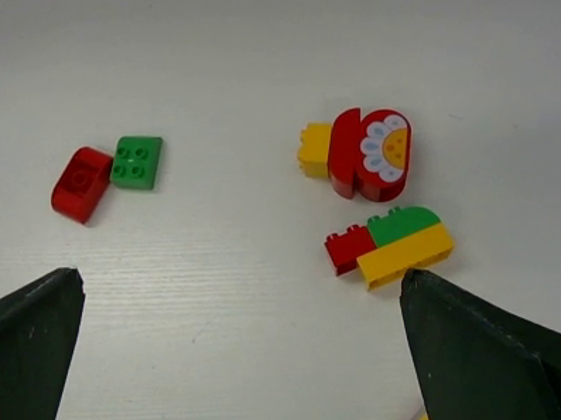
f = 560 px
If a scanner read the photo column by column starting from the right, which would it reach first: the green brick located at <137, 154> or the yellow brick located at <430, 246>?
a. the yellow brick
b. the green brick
a
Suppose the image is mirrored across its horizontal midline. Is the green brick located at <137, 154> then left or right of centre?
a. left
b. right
a
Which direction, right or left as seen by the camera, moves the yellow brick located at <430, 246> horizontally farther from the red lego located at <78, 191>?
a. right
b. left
a
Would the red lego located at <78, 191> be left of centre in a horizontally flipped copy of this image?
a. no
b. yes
a
